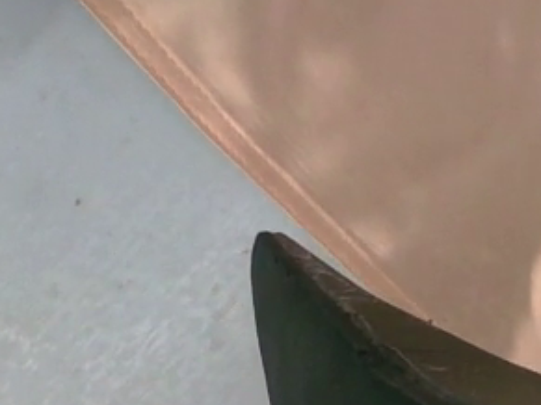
deeper of pixel column 333, row 301 and pixel column 514, row 205: Pixel column 514, row 205.
lens-to-pixel column 209, row 246 distance: 21cm.
true distance pixel column 103, row 184 to pixel column 209, row 246: 4cm.
sensor-to-pixel column 103, row 184 distance: 18cm.
greater camera distance (pixel column 435, row 166, pixel column 73, row 145): Pixel column 435, row 166.
estimated depth of pixel column 428, row 101: 21cm.
